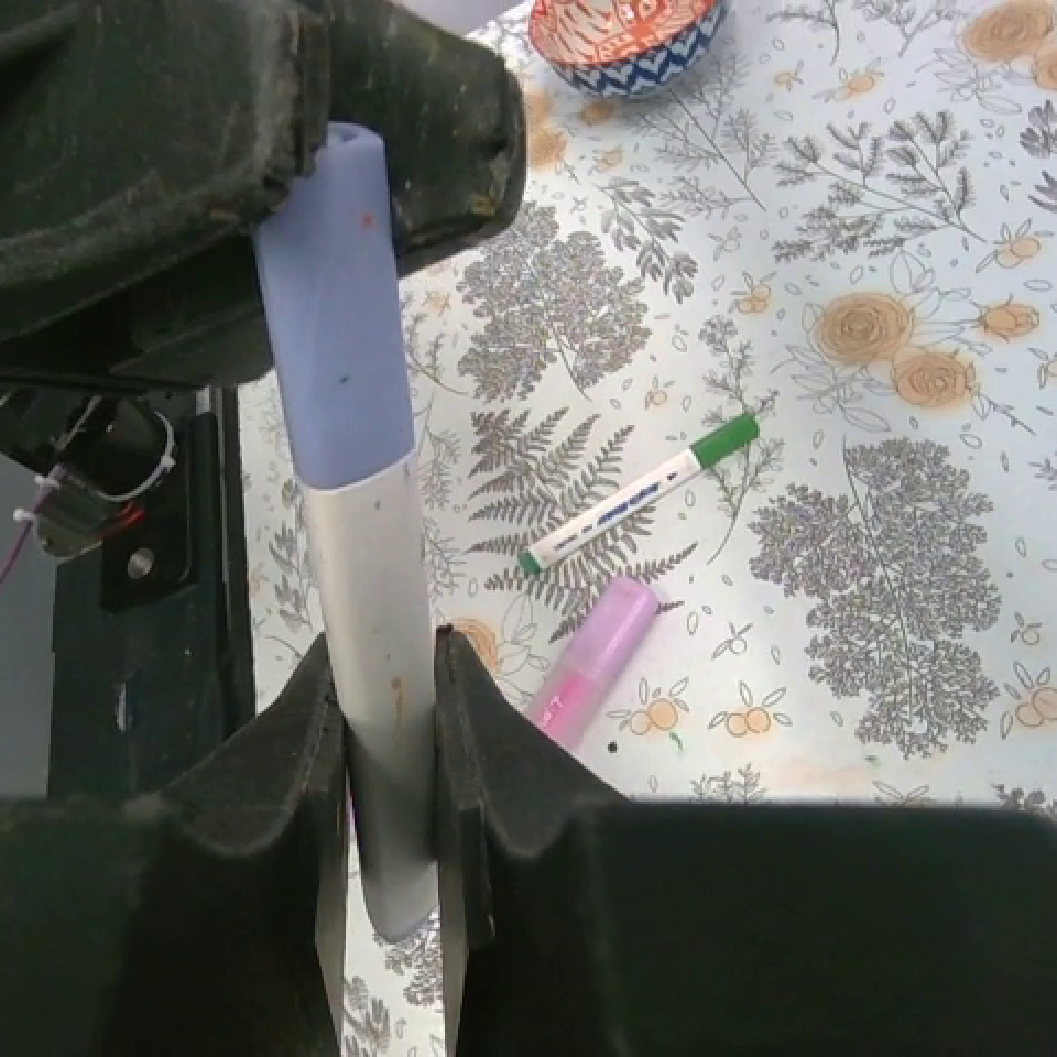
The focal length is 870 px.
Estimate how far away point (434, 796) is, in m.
0.114
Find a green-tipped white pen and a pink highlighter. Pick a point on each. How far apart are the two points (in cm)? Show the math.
Green-tipped white pen: at (580, 529), depth ≈ 39.8 cm
Pink highlighter: at (611, 637), depth ≈ 36.1 cm
Offset in the image plane ≈ 4.6 cm
Depth offset = 39.8 − 36.1 = 3.7 cm
Straight-line distance = √(offset in the image plane² + depth offset²) = √(4.6² + 3.7²) = 5.9 cm
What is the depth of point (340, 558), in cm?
9.5
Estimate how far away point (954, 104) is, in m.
0.417
